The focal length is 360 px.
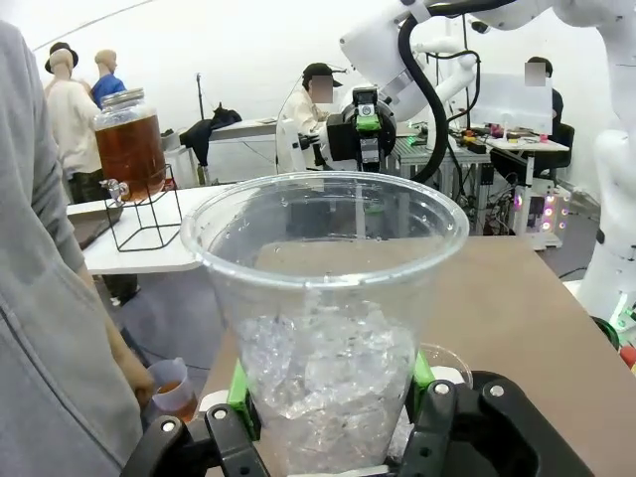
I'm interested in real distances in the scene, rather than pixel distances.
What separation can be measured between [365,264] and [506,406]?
0.078 m

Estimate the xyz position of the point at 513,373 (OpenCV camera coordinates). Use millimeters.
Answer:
(252, 167, 402)

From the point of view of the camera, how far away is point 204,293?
2275 mm

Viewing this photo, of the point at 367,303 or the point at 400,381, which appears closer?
the point at 367,303

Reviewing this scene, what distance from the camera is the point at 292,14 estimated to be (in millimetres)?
3074

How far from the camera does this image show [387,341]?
0.090m

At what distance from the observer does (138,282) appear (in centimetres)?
245.0

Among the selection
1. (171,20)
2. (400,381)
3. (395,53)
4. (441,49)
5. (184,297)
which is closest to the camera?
(400,381)

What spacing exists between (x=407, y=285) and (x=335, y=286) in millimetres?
17

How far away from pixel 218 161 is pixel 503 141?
292.1 centimetres

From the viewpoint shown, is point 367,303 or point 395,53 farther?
point 395,53

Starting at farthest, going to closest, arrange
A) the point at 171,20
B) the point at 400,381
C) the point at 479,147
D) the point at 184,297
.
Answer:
the point at 171,20, the point at 184,297, the point at 479,147, the point at 400,381

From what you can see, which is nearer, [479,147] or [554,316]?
[554,316]

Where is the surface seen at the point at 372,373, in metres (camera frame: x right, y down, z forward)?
(0.015, 0.036, 0.095)

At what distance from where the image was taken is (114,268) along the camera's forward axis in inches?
28.95

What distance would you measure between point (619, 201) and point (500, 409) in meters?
0.692

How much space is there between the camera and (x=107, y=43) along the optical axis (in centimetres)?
319.7

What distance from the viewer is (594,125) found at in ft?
8.222

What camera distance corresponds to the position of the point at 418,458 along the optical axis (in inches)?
3.17

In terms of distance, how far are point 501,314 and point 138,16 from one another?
170.42 inches

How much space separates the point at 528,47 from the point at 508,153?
6.064ft

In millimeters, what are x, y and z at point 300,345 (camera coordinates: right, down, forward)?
(-5, 25, 88)

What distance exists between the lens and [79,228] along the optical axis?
934 millimetres
